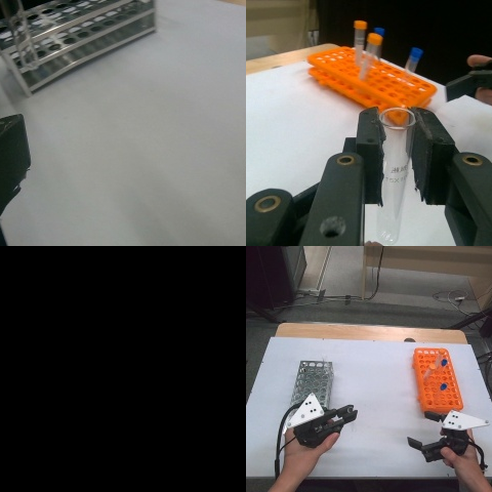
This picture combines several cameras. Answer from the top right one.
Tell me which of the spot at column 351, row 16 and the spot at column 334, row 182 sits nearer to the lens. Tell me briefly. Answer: The spot at column 334, row 182 is closest.
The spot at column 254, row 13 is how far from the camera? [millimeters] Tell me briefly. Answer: 1489 millimetres.
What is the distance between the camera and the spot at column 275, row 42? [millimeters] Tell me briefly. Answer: Somewhere near 1843 millimetres.
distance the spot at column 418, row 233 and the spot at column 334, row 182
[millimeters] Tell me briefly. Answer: Straight line: 216 millimetres.
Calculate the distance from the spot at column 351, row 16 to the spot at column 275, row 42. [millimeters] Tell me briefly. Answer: roughly 825 millimetres
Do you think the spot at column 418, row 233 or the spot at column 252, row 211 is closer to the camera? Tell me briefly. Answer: It looks like the spot at column 252, row 211 is nearer.
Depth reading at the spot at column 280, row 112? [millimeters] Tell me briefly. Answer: About 367 millimetres from the camera.
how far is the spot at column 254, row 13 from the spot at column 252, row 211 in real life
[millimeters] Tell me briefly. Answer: Close to 1778 millimetres.
